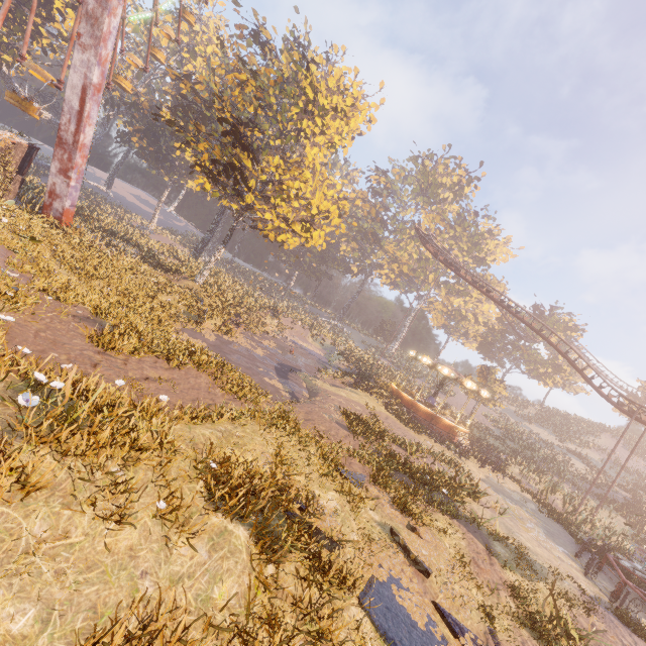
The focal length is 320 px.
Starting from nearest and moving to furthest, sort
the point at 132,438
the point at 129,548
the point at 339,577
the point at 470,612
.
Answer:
the point at 129,548, the point at 132,438, the point at 339,577, the point at 470,612

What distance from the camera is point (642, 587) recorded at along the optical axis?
15.7 m

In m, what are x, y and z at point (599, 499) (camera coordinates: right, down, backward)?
(26.95, 17.19, -31.53)

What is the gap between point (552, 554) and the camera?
1348 centimetres

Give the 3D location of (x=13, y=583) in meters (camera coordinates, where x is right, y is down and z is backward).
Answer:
(-3.16, 2.66, -3.29)

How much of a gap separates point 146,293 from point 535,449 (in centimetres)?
4196

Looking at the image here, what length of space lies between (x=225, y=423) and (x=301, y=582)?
3607 mm

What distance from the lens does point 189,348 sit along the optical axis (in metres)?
11.2

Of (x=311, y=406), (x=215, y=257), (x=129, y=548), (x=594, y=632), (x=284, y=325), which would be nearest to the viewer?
(x=129, y=548)

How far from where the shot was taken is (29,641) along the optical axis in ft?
10.1

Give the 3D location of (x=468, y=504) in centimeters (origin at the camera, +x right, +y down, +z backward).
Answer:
(568, 705, -1257)

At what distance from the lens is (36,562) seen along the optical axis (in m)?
3.59

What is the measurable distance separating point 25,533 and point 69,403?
1.90m

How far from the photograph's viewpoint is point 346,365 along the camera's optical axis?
36.2 m

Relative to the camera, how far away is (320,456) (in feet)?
30.0

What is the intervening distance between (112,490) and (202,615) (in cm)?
195

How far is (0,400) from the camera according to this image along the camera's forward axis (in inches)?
188

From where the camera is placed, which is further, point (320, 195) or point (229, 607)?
point (320, 195)

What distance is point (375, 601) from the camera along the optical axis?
19.1ft

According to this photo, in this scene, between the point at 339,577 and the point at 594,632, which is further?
the point at 594,632

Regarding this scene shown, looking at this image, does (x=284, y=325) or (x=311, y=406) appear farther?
(x=284, y=325)

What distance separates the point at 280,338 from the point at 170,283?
42.7 feet

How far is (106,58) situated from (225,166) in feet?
24.2
